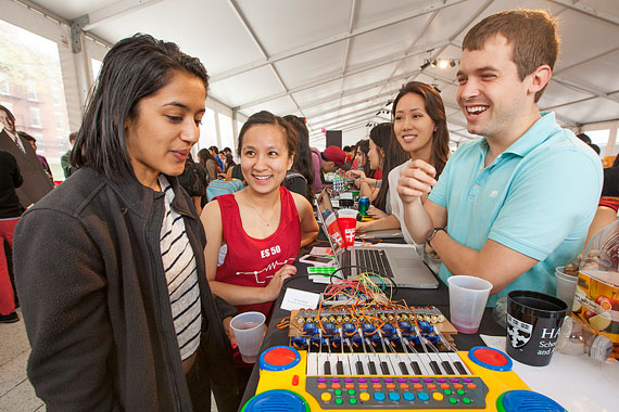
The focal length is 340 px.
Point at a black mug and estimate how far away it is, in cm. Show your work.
Location: (533, 325)
Edges: (530, 364), (535, 292)
Size in pixels = √((535 − 530)² + (364 − 292)²) = 72 px
Physical size ≈ 11.0 cm
Distance = focal length × physical size / size in pixels = 340 × 11.0 / 72 = 51.9 cm
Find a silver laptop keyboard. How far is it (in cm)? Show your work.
Location: (374, 261)
Edges: (354, 250), (392, 271)
Size in pixels = √((392 − 354)² + (271 − 250)²) = 43 px
Physical size ≈ 11.7 cm
Distance = focal length × physical size / size in pixels = 340 × 11.7 / 43 = 92.5 cm
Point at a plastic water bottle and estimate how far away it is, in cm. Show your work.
Location: (582, 340)
Edges: (560, 332), (610, 352)
Size in pixels = √((610 − 560)² + (352 − 332)²) = 54 px
Physical size ≈ 8.6 cm
Distance = focal length × physical size / size in pixels = 340 × 8.6 / 54 = 54.1 cm
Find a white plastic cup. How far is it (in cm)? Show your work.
Location: (467, 301)
Edges: (465, 332), (469, 277)
Size in pixels = √((469 − 465)² + (332 − 277)²) = 55 px
Physical size ≈ 9.7 cm
Distance = focal length × physical size / size in pixels = 340 × 9.7 / 55 = 60.0 cm
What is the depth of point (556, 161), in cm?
63.4
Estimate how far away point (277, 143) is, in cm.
107.0
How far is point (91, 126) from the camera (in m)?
0.59
